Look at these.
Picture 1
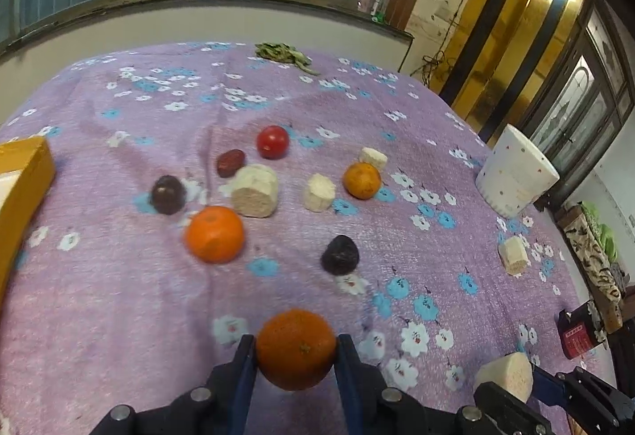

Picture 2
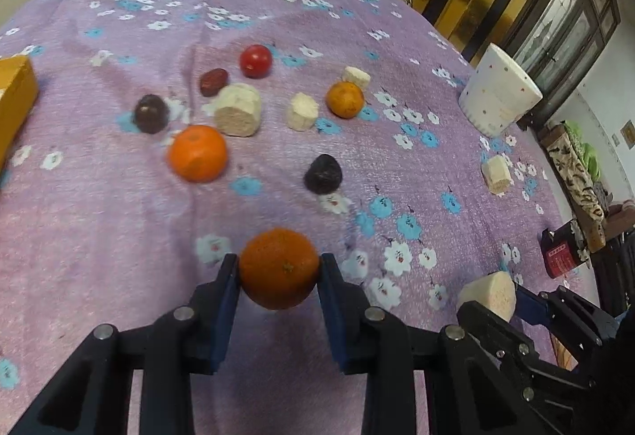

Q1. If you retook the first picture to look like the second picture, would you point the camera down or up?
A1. Down

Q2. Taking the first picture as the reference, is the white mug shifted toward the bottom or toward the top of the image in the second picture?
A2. Toward the top

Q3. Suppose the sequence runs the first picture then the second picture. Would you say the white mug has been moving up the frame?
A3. Yes

